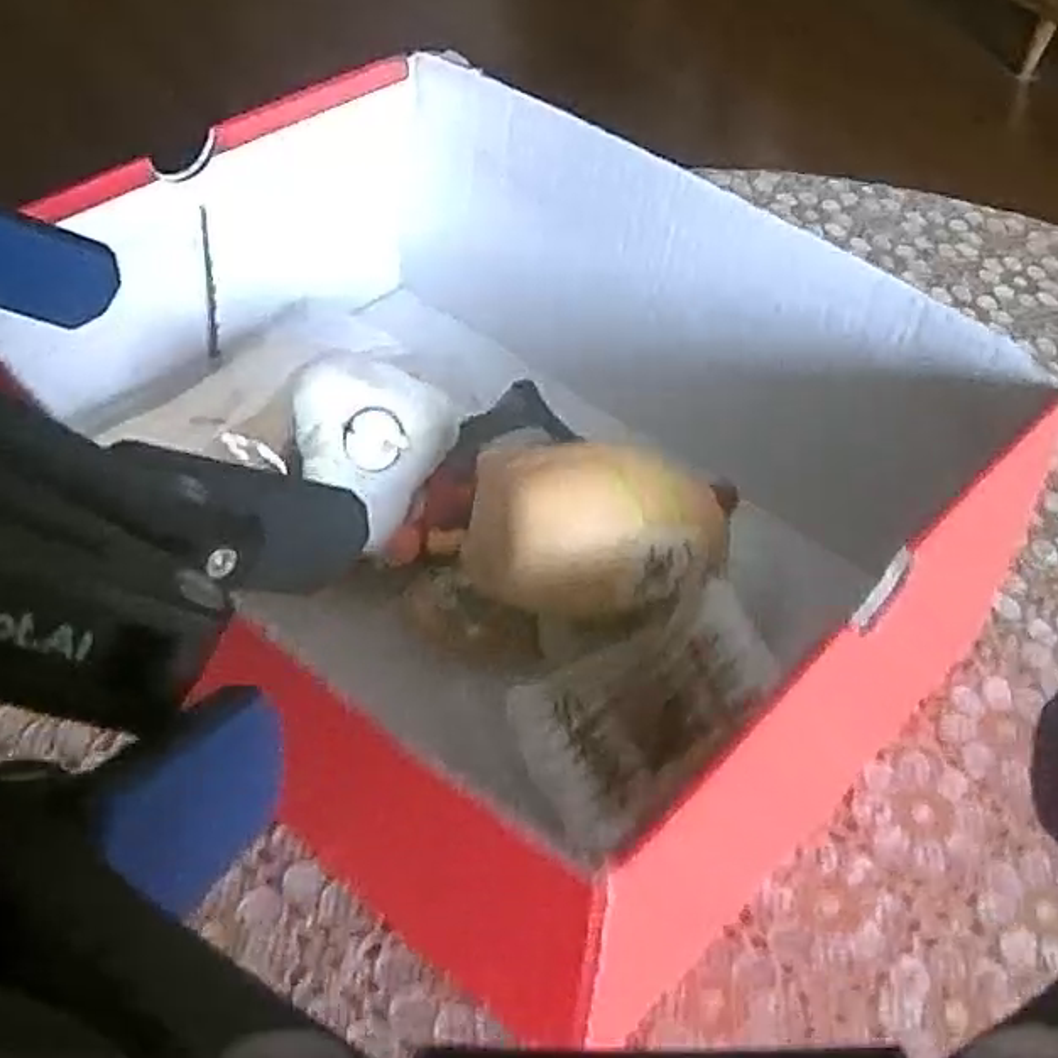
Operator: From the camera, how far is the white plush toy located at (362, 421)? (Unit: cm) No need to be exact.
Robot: About 36 centimetres from the camera.
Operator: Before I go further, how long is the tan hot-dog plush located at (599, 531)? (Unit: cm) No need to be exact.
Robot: It's about 7 centimetres long.
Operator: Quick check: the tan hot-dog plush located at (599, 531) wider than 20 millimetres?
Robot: Yes.
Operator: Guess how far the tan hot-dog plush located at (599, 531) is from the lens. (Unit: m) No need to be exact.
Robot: It's roughly 0.33 metres from the lens.
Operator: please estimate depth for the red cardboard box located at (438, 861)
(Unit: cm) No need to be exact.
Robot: 26 centimetres or so.
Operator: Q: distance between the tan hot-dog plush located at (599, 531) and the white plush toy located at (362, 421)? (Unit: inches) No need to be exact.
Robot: roughly 3 inches
